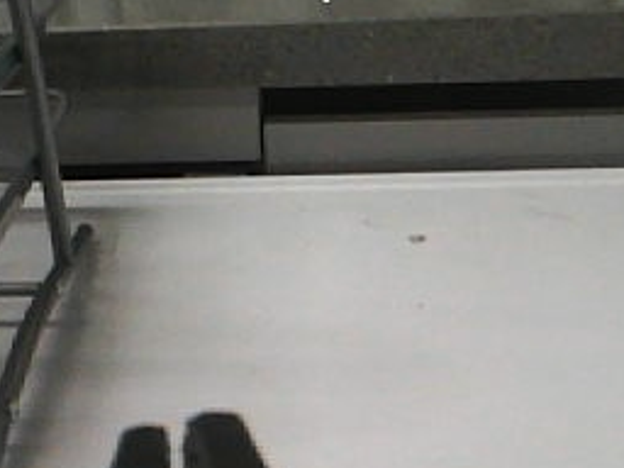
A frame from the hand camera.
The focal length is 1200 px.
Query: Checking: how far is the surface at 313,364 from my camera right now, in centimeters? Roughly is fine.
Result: 52 centimeters.
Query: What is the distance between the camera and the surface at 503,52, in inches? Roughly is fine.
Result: 27 inches.
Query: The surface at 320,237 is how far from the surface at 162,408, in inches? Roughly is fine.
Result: 7 inches.
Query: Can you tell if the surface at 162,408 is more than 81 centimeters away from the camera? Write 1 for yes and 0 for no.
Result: 0
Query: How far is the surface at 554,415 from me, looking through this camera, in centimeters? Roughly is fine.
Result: 49 centimeters.
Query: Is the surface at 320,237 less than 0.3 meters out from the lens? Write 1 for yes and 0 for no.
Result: 0
